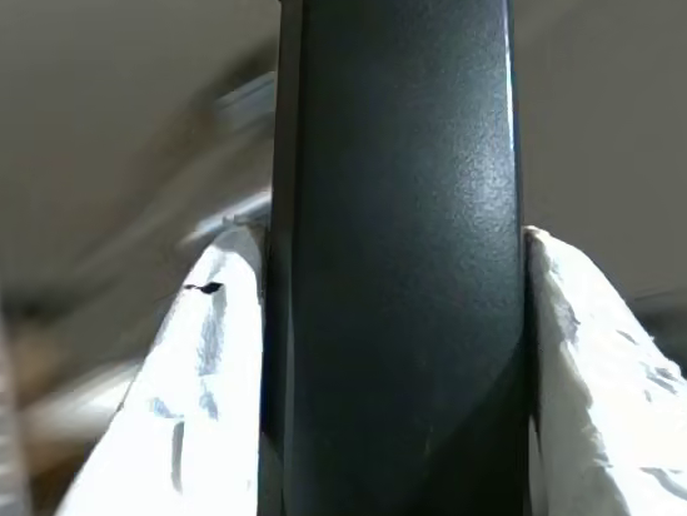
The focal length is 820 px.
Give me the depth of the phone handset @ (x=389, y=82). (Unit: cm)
About 10.9 cm.
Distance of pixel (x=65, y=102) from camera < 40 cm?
no
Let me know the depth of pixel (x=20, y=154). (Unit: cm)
It's 62.0 cm away.
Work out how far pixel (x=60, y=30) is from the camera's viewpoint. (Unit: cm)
53.0 cm from the camera.
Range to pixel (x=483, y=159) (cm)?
10.6 cm.
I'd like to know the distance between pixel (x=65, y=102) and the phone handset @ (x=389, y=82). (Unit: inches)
Close to 21.1 in.
